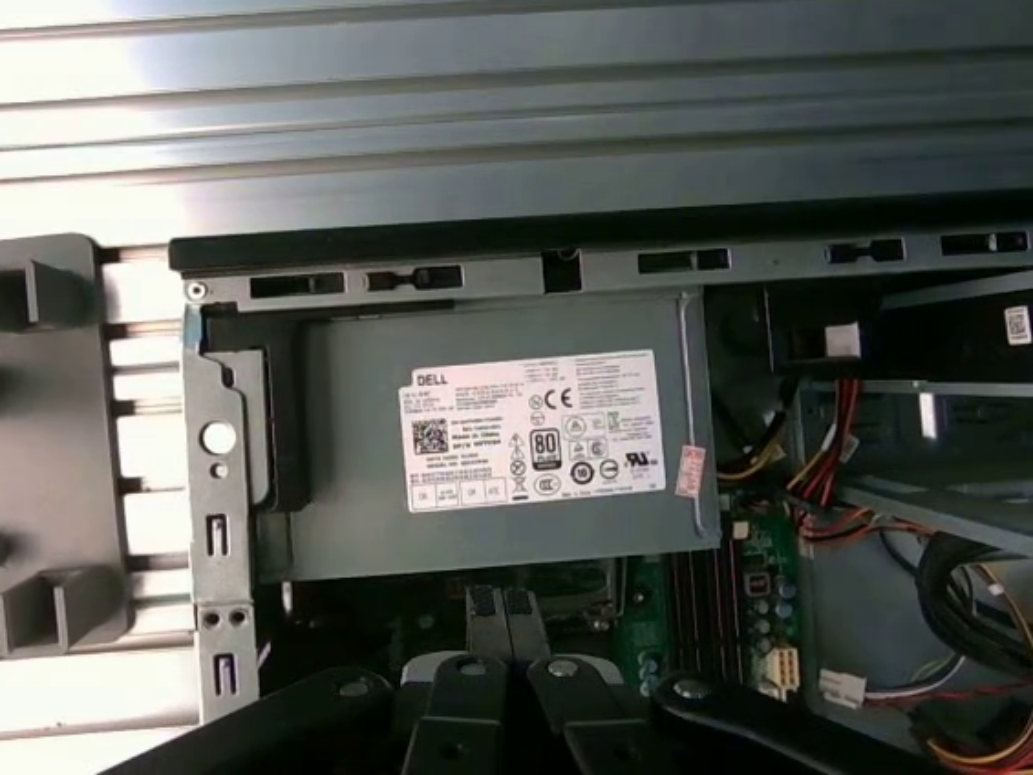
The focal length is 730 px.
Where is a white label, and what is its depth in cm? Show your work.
Pixel: (543, 428)
Opposite edges: (402, 441), (659, 420)
Apparent span = √((659 - 402)² + (441 - 420)²) = 258 px
Physical span ≈ 7.7 cm
Distance from the camera = focal length × physical span / apparent span = 730 × 7.7 / 258 = 21.8 cm
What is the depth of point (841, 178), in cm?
38.2
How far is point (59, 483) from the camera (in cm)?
36.0
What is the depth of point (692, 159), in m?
0.380
